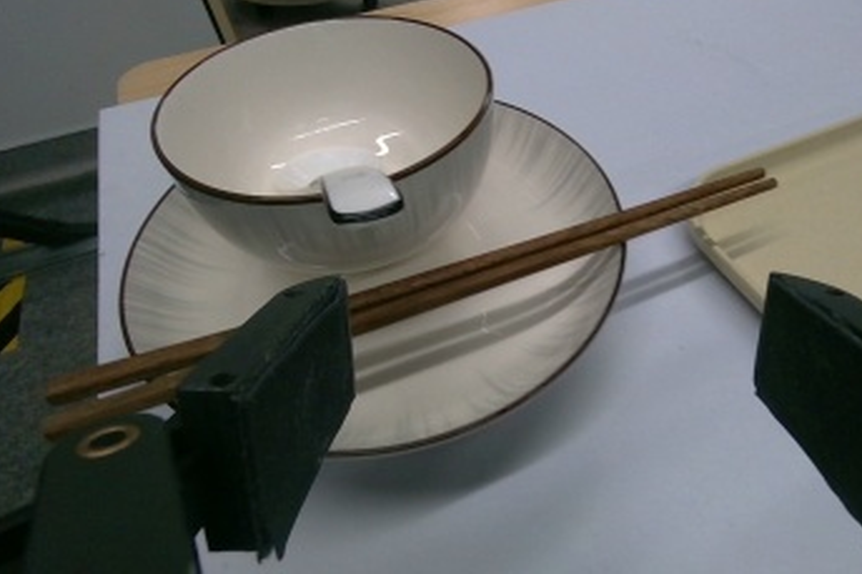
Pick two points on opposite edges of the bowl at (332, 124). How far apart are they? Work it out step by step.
Actual size ≈ 10.7 cm
Edges: (154, 144), (489, 144)
Size in pixels = 489 − 154 = 335 px
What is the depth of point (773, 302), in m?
0.084
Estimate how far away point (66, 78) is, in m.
1.089
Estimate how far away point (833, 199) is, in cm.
24.9
